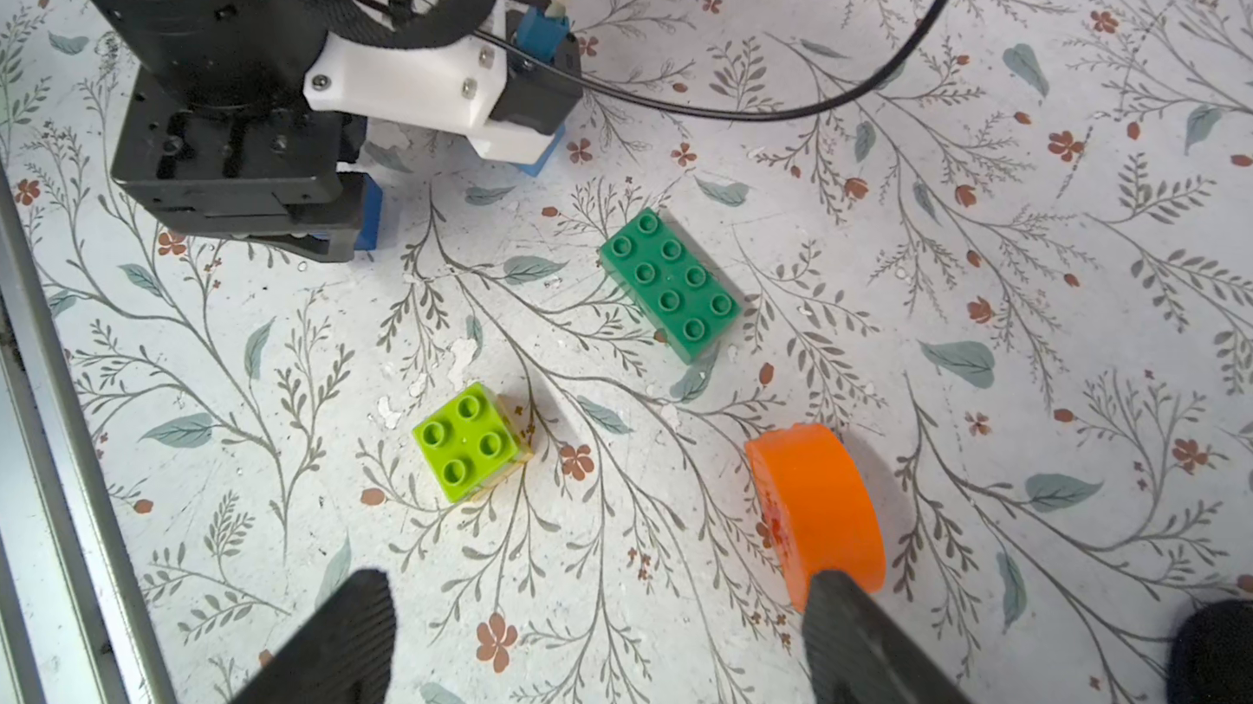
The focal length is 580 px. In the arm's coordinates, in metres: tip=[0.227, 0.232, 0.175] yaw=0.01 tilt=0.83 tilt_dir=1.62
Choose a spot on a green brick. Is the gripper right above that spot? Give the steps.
Green brick: pixel (670, 287)
Where the gripper would land: (616, 552)
Gap right in the image ≈ 0.025 m
Gap up in the image ≈ 0.104 m
Image right, in the arm's axes = (cos(yaw), sin(yaw)) = (cos(0.01), sin(0.01)) = (1.000, 0.010)
Image up, in the arm's axes = (-sin(yaw), cos(yaw)) = (-0.010, 1.000)
Move = gap right · image right + gap up · image up = 0.025 · (1.000, 0.010) + 0.104 · (-0.010, 1.000) = (0.024, 0.104) m
Target = tip + move = (0.227, 0.232) + (0.024, 0.104) = (0.251, 0.336) m
Distance to move = √(0.024² + 0.104²) = 0.107 m
Lined up (within 0.02 m)? 0.107 ≥ 0.02, so no
